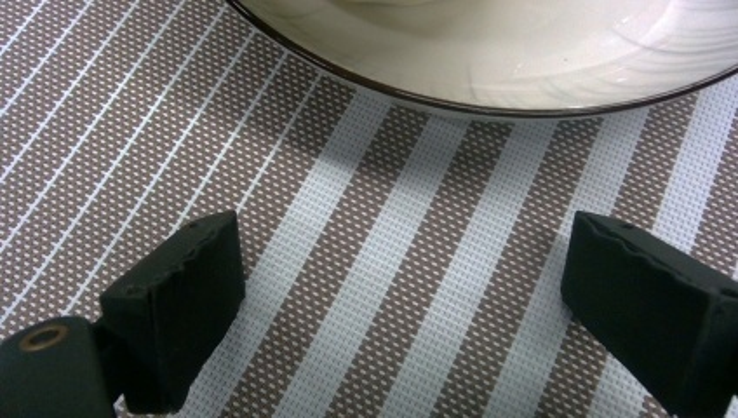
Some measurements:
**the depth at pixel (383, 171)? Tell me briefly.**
10.5 centimetres, roughly.

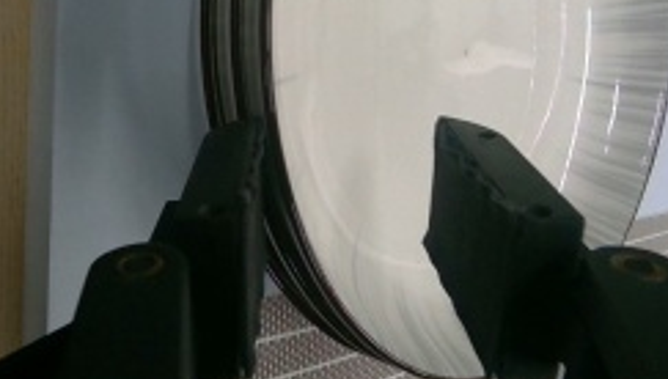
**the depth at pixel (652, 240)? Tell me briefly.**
36.5 centimetres, roughly.

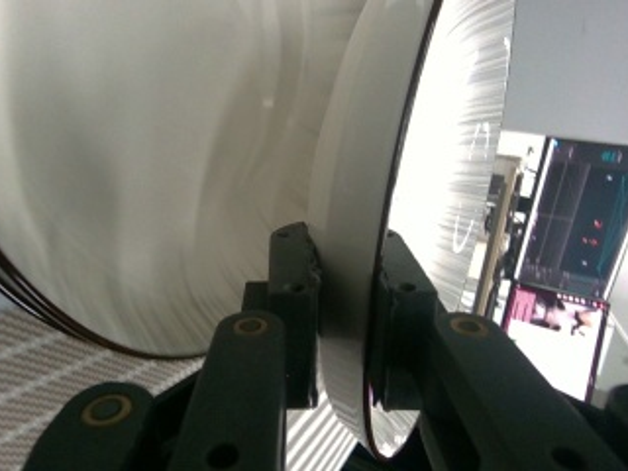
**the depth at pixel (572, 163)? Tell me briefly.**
176.9 centimetres, roughly.

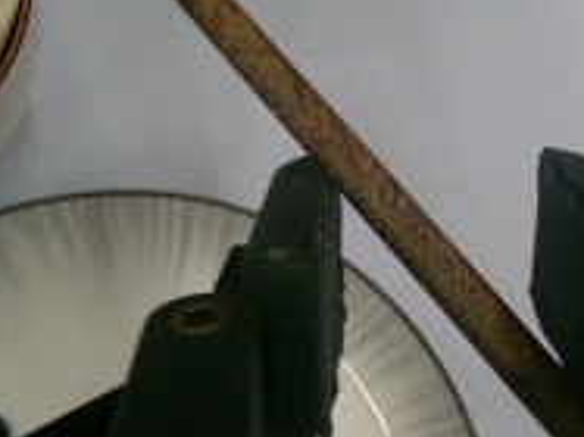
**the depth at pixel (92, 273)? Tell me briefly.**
19.2 centimetres, roughly.

